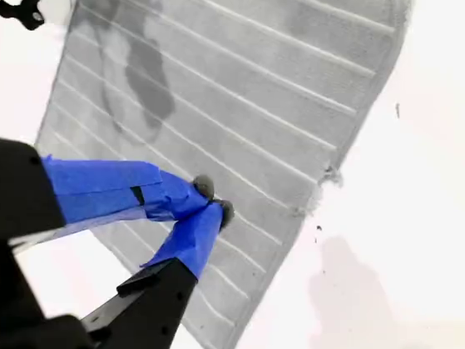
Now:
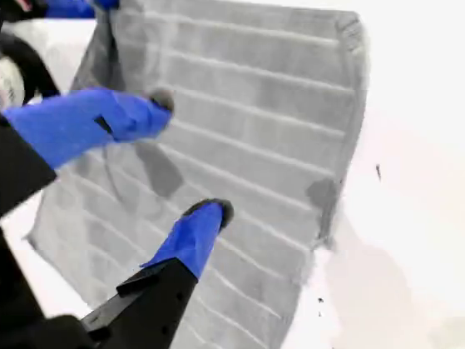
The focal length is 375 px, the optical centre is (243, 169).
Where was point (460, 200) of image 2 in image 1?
out of view
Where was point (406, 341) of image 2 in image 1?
[399, 271]
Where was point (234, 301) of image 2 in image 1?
[236, 226]
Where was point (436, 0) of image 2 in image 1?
out of view
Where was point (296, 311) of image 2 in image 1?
[296, 239]
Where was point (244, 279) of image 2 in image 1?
[249, 206]
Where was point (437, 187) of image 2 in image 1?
[453, 128]
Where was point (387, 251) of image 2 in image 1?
[394, 186]
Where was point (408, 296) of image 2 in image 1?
[407, 229]
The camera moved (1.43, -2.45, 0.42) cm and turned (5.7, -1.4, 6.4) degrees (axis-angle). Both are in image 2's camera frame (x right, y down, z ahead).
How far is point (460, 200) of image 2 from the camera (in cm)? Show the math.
Match in image 1: out of view, so can't triangulate
Depth by eye: about 19.4 cm
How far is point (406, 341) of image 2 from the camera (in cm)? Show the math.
Match in image 1: (399, 271)
Lens distortion: small
Without the rotation = (399, 271) rotated by (-5.7, 1.4, -6.4) degrees = (428, 294)
Parallax in y = 294 - 341 = -47 px
Pixels from centre = 294 - 169 = 125 px
Depth = (focal length * move down - pixels from centre * move ahead) / parallax = (375 * (-2.45) - 125 * 0.42) / (-47) = (-918.75 - 52.5) / (-47) = -971.25 / (-47) = 20.7 cm
